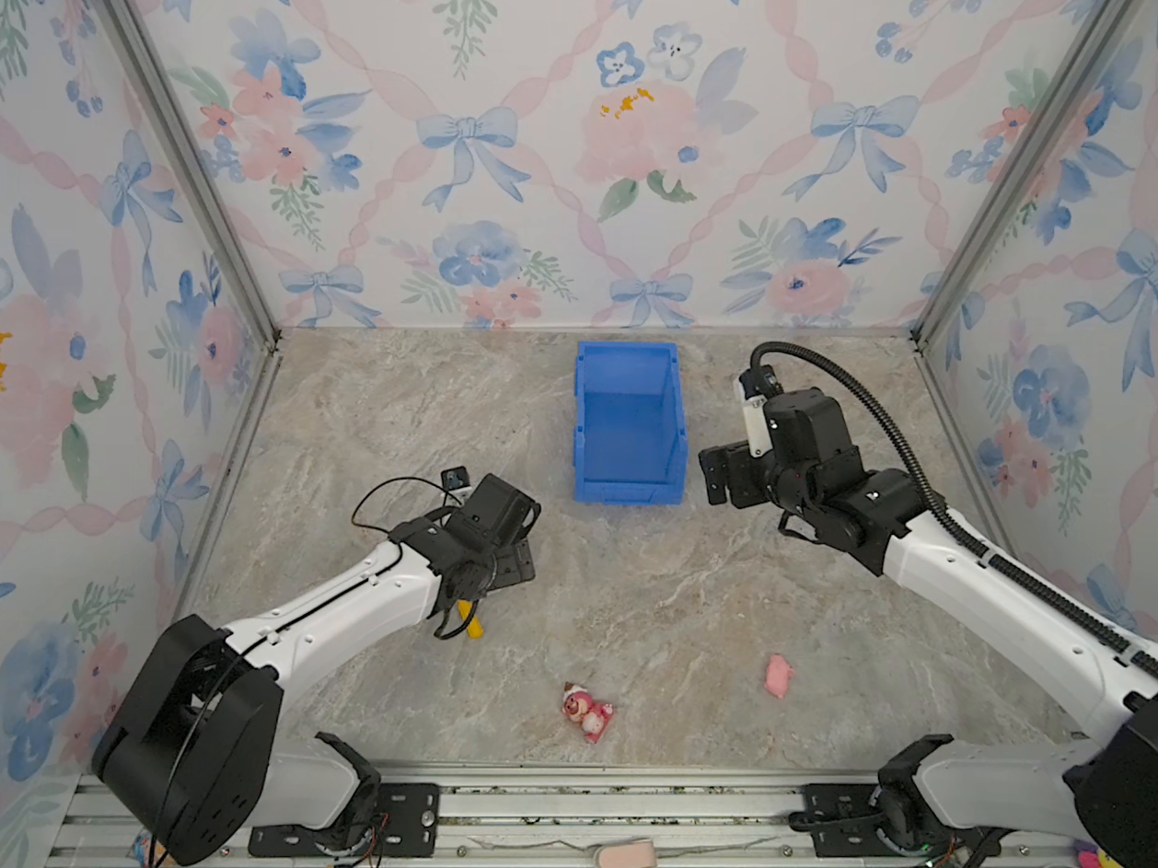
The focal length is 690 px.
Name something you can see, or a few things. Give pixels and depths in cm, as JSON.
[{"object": "small red pink toy", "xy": [594, 716], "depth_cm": 79.5}, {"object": "blue plastic bin", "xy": [617, 385], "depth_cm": 111.2}, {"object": "small pink eraser block", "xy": [779, 674], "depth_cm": 83.7}, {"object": "pink oblong object on rail", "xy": [626, 858], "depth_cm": 71.3}]
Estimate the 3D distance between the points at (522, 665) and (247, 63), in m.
0.85
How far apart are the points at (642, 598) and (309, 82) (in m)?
0.82
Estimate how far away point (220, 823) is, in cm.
43.7
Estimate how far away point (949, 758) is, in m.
0.63
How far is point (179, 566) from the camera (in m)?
0.99
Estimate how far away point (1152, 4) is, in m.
0.79
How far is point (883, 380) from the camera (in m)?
1.16
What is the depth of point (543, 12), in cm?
85.6
